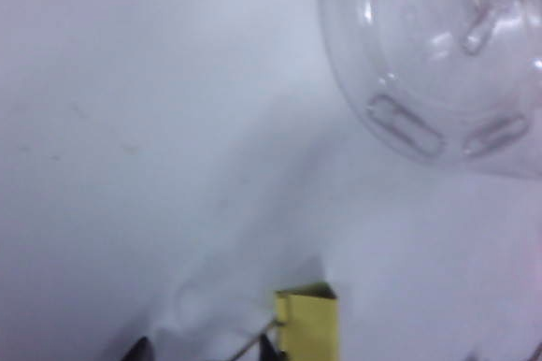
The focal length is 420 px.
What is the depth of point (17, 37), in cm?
8.9
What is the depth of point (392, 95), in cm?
12.1
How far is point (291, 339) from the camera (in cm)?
11.2
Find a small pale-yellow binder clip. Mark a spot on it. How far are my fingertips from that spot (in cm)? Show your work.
Where the fingertips would meet: at (208, 341), depth ≈ 9.6 cm
Small pale-yellow binder clip: at (306, 309), depth ≈ 11.0 cm
Forward = object depth - fingertip depth = 11.0 - 9.6 = 1.4 cm
Right of the fingertips ≈ 2.4 cm
Down from the fingertips ≈ -0.3 cm
Straight-line distance = √(forward² + right² + down²) = √(1.4² + 2.4² + (-0.3)²) = 2.8 cm
